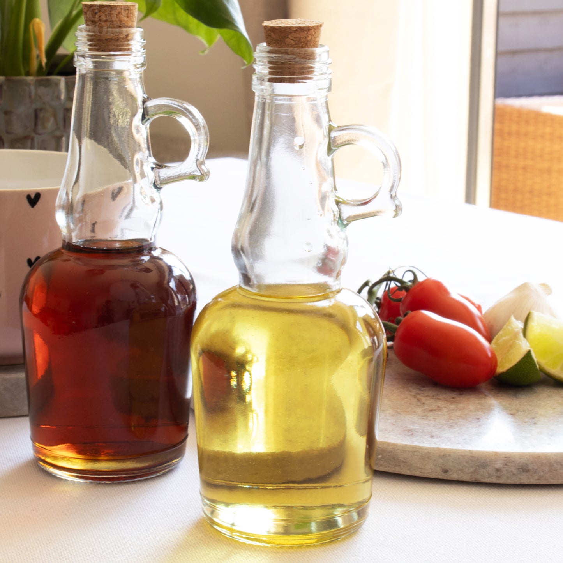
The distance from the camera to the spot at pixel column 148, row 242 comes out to 51 cm.
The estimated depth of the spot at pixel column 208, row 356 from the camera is 47 cm.
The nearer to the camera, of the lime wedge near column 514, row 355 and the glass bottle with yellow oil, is the glass bottle with yellow oil.
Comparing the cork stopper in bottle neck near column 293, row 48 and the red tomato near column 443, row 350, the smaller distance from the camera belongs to the cork stopper in bottle neck.
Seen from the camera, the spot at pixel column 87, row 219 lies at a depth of 50 cm.
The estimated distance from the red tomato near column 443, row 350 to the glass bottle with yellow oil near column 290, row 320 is 18 cm.
